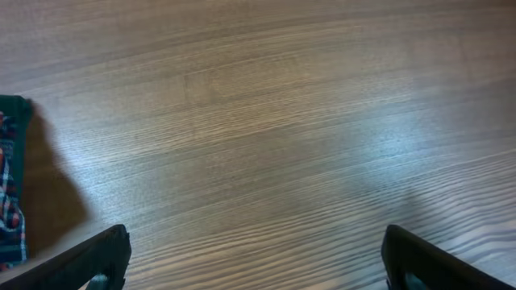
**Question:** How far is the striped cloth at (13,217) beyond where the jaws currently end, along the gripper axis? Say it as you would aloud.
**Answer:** fifteen centimetres

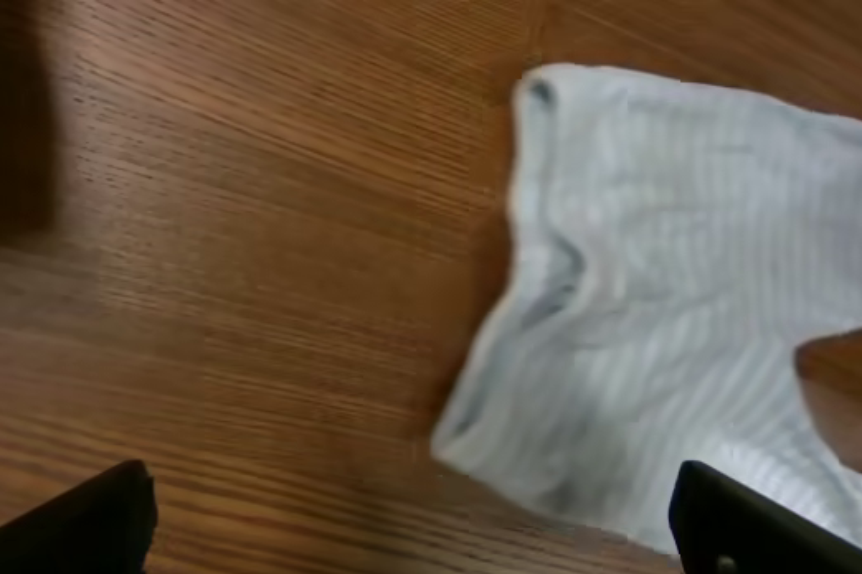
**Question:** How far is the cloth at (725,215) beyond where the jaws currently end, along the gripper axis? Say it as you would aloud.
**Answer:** eighteen centimetres

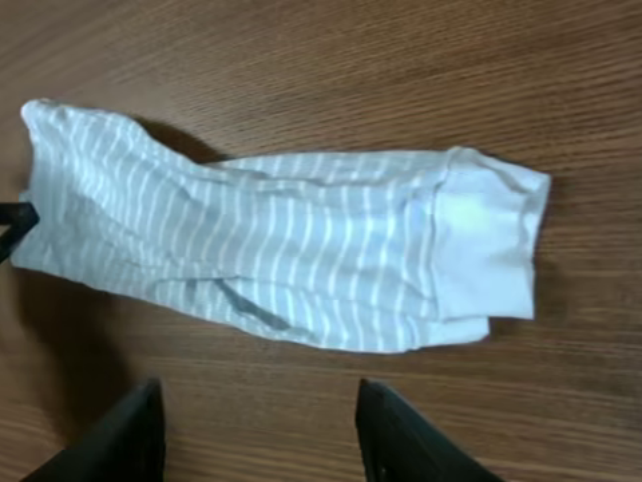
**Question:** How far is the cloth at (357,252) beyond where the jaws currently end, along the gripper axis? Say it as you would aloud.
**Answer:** eleven centimetres

